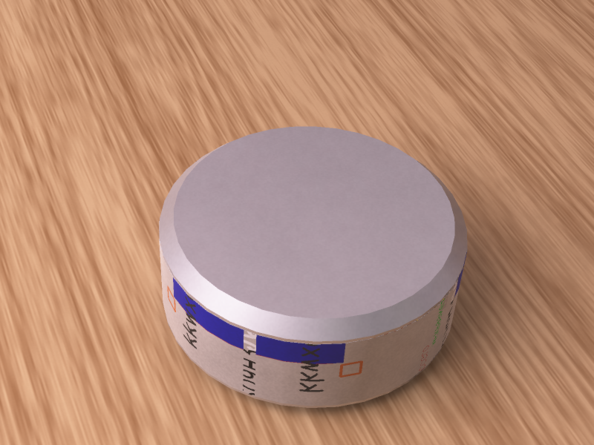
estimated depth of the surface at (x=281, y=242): 29cm.
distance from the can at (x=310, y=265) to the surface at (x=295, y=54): 15cm.
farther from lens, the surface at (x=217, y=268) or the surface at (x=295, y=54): The surface at (x=295, y=54).
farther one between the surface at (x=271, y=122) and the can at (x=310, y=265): The surface at (x=271, y=122).
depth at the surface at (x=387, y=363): 28cm.
